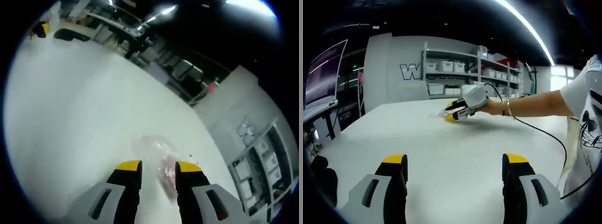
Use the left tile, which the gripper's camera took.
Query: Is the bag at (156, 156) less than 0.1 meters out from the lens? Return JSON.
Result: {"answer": false}
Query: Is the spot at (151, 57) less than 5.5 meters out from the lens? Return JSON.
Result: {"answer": true}
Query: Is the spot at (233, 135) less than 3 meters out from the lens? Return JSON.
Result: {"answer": true}
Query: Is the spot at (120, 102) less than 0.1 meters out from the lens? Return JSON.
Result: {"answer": false}
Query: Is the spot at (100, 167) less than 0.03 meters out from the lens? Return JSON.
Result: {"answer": false}
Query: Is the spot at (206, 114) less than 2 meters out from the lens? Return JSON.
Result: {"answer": false}
